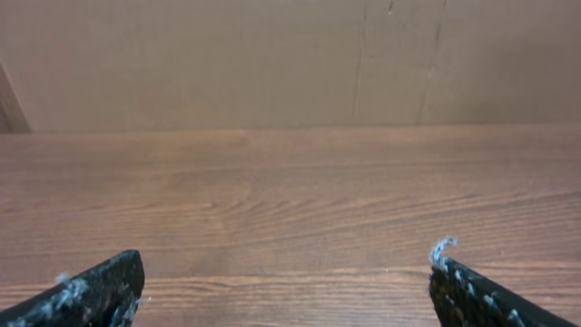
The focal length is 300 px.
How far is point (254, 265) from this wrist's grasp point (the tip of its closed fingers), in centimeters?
22.8

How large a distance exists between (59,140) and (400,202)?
64.0 cm

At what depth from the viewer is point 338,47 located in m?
0.558

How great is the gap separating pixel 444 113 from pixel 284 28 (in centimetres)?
38.2

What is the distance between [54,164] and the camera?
1.623 ft

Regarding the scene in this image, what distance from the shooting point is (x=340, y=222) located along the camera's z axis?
0.366 metres

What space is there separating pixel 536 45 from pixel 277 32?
507 millimetres

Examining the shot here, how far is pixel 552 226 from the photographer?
0.356 m

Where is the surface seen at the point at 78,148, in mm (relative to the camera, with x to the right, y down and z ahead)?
(-397, -29, 545)

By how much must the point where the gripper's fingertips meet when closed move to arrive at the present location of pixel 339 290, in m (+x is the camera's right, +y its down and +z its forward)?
(0.047, 0.087, 0.187)

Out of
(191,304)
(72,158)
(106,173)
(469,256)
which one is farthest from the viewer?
(72,158)

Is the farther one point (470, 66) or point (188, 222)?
point (470, 66)

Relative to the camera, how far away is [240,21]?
52.9cm

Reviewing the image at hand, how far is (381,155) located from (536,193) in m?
0.223

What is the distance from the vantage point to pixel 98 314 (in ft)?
0.248

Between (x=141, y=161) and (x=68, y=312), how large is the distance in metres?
0.486

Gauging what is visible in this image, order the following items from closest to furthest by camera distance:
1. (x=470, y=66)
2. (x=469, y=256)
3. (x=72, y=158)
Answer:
(x=469, y=256), (x=72, y=158), (x=470, y=66)

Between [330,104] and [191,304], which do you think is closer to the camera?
[191,304]

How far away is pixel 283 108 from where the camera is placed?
61.1cm

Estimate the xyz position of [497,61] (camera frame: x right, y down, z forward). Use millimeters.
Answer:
(412, -205, 583)

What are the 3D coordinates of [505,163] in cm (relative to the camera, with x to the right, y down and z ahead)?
(35.9, -0.2, 49.1)

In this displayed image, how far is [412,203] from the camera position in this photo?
396mm

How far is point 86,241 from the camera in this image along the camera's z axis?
0.340 meters

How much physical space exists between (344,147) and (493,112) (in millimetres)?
363

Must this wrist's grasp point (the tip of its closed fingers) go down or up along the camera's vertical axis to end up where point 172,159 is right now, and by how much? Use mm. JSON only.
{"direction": "up", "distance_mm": 42}

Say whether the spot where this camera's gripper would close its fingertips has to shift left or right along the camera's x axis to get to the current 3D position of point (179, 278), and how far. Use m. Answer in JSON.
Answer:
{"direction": "left", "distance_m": 0.111}
